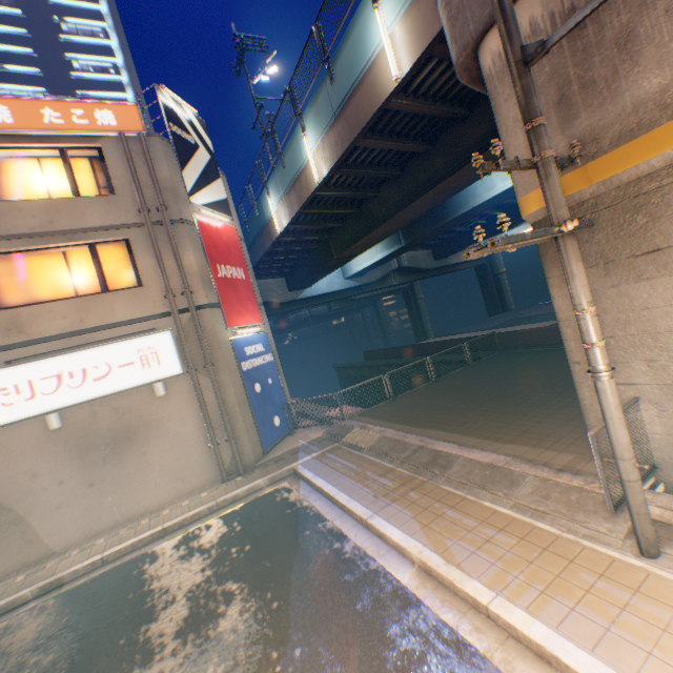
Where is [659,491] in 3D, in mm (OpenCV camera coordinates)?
(5067, 2431, 5273)

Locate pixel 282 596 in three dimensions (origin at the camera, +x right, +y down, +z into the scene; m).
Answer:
(-0.89, 4.27, 5.52)

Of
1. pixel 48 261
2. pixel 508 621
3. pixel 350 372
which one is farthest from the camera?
pixel 350 372

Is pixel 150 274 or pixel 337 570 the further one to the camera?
pixel 150 274

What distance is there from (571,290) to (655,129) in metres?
2.48

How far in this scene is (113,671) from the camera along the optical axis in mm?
5008

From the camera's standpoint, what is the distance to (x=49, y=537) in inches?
358

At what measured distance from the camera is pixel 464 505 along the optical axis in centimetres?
618

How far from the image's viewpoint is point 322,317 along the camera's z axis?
243 feet

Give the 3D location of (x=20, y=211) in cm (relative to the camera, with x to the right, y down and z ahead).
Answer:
(-897, -354, 955)

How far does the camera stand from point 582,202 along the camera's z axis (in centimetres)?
527

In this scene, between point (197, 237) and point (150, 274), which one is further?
point (197, 237)

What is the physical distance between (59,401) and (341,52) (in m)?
12.9

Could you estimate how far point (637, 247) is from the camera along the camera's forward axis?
15.9ft

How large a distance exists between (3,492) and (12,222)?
7.32 m

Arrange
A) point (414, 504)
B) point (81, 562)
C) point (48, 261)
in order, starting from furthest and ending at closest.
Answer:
point (48, 261) > point (81, 562) > point (414, 504)

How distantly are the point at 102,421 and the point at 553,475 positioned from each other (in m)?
11.4

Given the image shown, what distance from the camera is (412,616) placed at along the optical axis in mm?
4496

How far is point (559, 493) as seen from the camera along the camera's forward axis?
5492 mm

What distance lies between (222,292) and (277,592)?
9.50 m

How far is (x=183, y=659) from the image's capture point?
191 inches

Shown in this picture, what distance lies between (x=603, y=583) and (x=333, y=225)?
1711 cm

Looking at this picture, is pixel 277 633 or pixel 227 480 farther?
pixel 227 480
